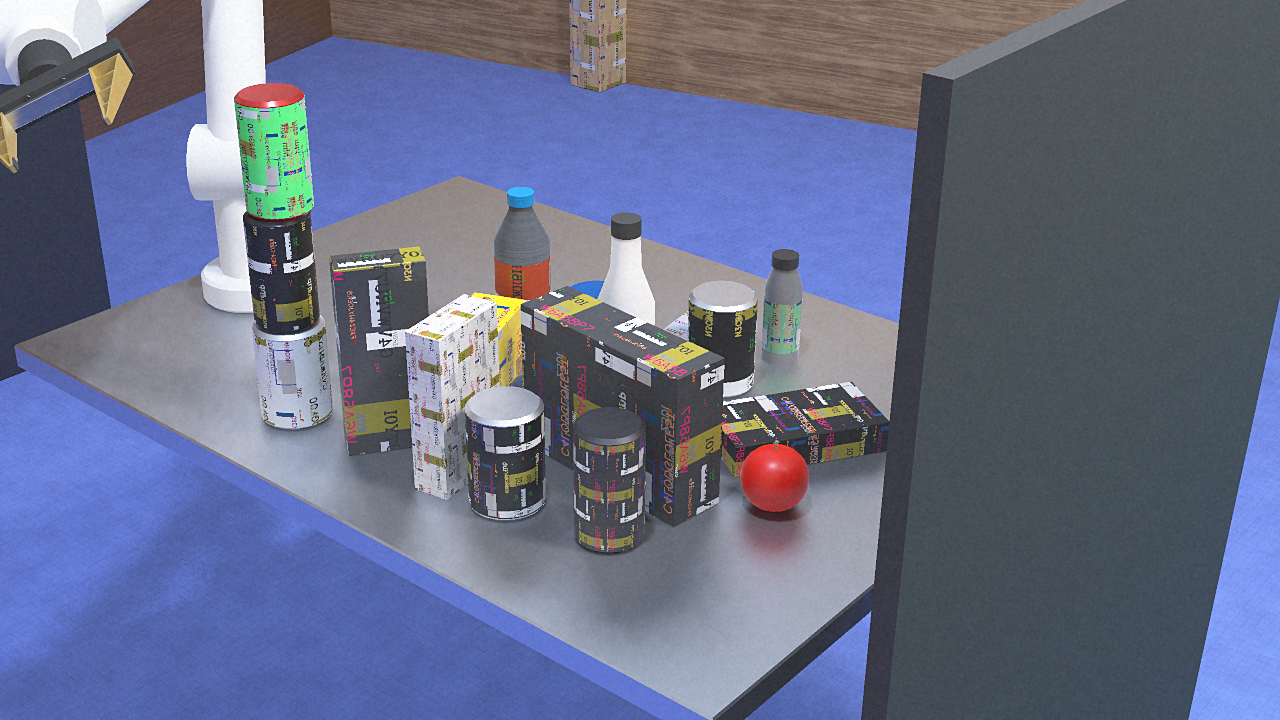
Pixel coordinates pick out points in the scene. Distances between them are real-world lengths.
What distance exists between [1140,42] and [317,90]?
12.919ft

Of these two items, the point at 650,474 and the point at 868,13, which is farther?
the point at 868,13

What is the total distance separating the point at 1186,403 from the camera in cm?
146.6

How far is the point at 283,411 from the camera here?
1653 millimetres

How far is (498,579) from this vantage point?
1.44 m

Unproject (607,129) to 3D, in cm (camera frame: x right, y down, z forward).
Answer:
(-9.1, -64.8, 450.4)

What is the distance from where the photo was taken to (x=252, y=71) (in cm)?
183.5

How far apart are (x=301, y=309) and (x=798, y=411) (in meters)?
0.52

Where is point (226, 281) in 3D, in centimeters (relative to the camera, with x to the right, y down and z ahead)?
(-49.3, -9.4, 190.8)

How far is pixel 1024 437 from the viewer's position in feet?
3.85

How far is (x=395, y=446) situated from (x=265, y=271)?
21.9 centimetres

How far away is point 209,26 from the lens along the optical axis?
181.7 centimetres

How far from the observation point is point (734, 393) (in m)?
1.73

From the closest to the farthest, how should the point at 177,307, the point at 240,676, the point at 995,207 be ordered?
the point at 995,207
the point at 177,307
the point at 240,676

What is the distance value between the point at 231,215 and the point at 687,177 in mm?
2400

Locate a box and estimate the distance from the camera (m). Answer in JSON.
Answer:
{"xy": [376, 343], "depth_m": 1.574}

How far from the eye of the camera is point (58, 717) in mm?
2274

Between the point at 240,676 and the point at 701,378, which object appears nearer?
the point at 701,378
